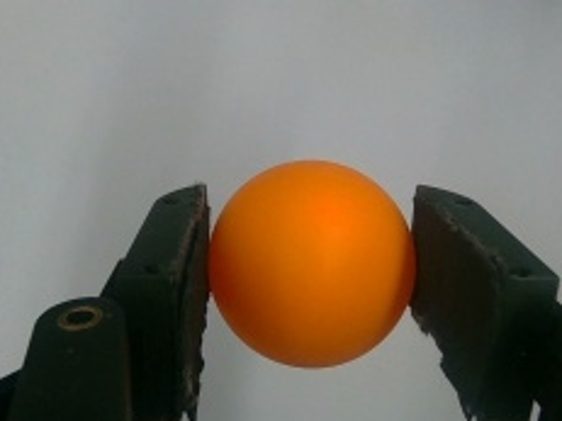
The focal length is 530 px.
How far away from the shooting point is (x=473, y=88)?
0.282 meters

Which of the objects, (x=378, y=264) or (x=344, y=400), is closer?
(x=378, y=264)

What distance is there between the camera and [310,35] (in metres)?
0.301

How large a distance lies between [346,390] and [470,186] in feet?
0.388

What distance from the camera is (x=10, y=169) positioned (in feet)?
0.991

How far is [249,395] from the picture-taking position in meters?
0.257

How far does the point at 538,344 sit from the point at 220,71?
259 millimetres

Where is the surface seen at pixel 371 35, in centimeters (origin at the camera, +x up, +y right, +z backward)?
(9.9, 5.0, -29.6)

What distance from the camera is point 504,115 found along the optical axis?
27.7cm

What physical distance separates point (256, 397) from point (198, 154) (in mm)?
130

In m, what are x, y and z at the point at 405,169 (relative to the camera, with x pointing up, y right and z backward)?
(0.022, 0.064, -0.276)

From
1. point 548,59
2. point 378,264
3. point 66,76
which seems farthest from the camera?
point 66,76

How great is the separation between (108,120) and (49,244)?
0.254 ft

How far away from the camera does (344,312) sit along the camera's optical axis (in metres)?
0.079

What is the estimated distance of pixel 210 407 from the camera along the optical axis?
10.13 inches

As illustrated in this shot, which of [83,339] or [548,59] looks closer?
[83,339]

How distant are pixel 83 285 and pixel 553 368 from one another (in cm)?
25.3

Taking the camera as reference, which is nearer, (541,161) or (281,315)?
(281,315)

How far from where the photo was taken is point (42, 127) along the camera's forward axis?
0.306m

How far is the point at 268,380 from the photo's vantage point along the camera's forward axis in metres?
0.258

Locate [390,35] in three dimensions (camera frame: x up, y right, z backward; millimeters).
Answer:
(98, 61, -295)

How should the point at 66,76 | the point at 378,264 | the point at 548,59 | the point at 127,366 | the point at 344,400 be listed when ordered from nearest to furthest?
the point at 127,366
the point at 378,264
the point at 344,400
the point at 548,59
the point at 66,76

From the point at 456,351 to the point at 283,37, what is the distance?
0.252 meters
